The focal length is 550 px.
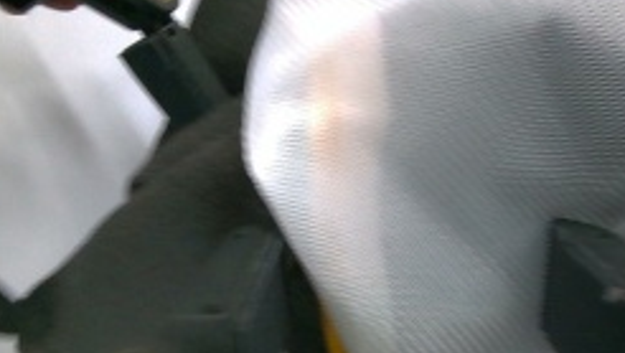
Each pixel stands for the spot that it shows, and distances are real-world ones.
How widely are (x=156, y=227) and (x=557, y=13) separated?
0.096 metres

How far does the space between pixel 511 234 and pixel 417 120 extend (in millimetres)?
31

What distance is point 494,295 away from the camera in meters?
0.110

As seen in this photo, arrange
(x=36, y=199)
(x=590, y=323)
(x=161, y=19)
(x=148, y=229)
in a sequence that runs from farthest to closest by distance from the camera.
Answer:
(x=36, y=199) → (x=161, y=19) → (x=148, y=229) → (x=590, y=323)

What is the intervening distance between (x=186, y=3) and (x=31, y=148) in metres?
0.106

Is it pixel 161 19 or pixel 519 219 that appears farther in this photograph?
pixel 161 19

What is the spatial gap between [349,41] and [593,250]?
6.4cm

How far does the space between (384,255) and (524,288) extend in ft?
0.103

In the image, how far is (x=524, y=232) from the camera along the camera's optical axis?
0.112 meters

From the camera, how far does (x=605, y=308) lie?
79 millimetres

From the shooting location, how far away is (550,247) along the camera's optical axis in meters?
0.107

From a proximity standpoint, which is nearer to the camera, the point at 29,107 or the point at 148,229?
the point at 148,229

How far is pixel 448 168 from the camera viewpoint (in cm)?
11.3

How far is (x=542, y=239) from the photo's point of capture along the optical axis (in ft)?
0.369

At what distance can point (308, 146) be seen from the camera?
0.369ft

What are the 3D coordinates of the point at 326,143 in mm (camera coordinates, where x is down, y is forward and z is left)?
(-6, 113, -3)

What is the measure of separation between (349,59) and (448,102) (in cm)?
2.2

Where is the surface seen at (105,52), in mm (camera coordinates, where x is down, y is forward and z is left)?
(-59, 283, 98)

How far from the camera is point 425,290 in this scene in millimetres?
107

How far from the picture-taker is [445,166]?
0.372 feet

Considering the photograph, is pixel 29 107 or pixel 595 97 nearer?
pixel 595 97

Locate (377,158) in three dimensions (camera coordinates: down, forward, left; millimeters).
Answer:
(-4, 114, -14)

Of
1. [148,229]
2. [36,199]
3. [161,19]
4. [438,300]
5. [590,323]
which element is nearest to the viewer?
[590,323]
